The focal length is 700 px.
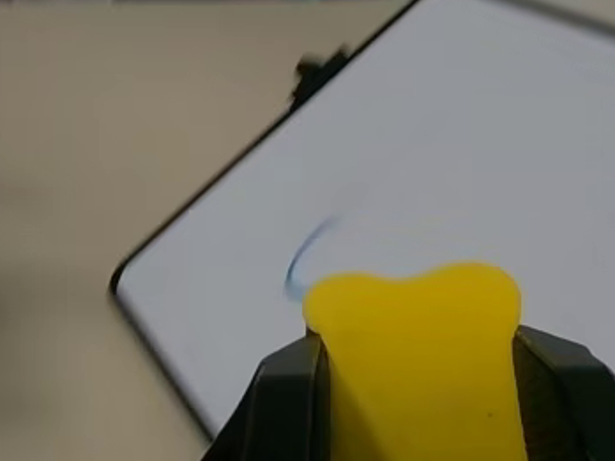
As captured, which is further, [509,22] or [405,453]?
[509,22]

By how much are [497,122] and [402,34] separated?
7.7 centimetres

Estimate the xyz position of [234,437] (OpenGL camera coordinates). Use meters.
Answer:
(-0.008, -0.023, -0.075)

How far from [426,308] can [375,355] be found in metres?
0.010

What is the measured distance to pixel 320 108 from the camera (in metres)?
0.303

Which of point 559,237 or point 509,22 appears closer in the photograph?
point 559,237

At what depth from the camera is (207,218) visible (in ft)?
0.956

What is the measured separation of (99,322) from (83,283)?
1.13 inches

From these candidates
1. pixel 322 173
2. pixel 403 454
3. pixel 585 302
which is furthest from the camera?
pixel 322 173

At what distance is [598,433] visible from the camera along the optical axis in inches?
2.66

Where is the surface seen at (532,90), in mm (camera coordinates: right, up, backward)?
(83, 51, -257)

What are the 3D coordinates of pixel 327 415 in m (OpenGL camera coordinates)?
(0.003, -0.023, -0.085)

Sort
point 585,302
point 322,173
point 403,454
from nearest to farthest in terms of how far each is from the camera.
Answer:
point 403,454 → point 585,302 → point 322,173

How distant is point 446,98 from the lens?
0.902 ft

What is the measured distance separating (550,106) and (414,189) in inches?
2.23

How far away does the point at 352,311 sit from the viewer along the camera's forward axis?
100 mm

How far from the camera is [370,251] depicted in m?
0.244

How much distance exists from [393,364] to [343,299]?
0.041ft

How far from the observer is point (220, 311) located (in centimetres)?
25.7

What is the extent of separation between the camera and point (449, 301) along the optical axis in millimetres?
99

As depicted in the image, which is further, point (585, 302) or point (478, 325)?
point (585, 302)

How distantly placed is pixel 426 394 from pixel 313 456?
0.026 m

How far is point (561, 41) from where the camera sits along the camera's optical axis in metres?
0.266
